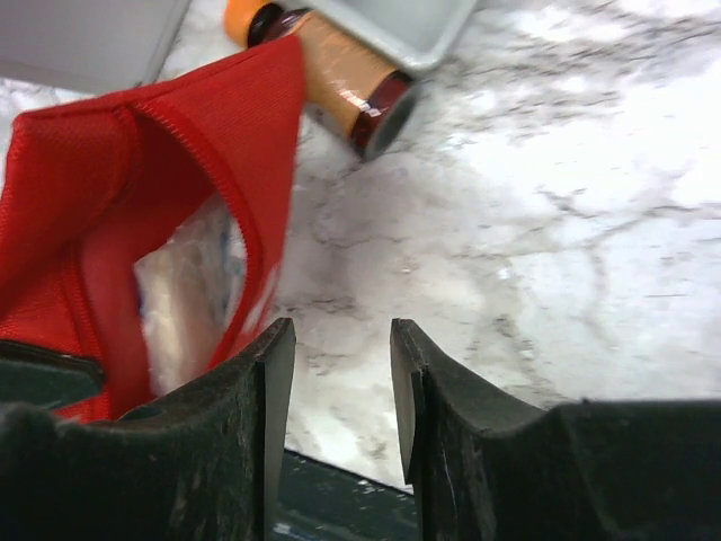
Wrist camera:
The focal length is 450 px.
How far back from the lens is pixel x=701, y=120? 0.192 metres
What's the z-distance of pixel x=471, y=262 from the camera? 0.236 metres
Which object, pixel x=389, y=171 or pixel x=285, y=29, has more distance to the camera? pixel x=389, y=171
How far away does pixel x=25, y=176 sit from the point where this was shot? 0.096 metres
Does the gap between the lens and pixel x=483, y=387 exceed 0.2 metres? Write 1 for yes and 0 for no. 0
